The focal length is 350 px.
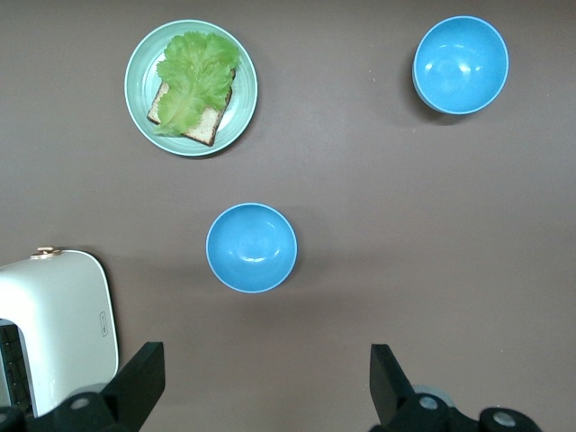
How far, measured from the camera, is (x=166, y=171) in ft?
1.833

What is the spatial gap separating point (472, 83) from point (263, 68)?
12.74 inches

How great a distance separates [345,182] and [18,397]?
541 mm

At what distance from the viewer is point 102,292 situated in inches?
21.63

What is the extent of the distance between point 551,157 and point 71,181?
2.537ft

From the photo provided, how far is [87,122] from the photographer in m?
0.551

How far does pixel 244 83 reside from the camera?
0.535 m

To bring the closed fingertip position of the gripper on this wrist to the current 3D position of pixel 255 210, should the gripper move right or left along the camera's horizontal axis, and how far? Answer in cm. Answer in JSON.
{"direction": "left", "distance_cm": 4.5}

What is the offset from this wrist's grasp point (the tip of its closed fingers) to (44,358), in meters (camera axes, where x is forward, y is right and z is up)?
(0.263, -0.294, -0.109)

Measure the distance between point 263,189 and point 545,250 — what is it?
18.67 inches

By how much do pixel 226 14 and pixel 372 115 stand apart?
27.5 cm

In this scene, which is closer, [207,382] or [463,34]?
[463,34]

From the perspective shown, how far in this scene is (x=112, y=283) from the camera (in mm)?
577

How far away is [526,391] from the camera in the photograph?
592 mm

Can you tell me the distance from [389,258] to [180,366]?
396 mm

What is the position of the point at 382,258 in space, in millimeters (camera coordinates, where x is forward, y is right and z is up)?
(571, 149, -64)

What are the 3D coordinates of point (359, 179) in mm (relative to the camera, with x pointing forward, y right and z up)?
(559, 110, 65)

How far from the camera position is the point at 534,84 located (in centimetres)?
54.3

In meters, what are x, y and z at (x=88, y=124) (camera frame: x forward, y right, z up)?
(0.552, -0.322, 0.152)

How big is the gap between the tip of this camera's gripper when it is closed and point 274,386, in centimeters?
48.4

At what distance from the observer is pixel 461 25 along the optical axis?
1.663 ft

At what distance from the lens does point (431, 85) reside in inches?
21.13

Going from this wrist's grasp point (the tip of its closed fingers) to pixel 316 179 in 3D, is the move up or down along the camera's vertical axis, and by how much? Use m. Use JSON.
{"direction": "up", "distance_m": 0.127}

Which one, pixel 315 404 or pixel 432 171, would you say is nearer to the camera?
pixel 432 171
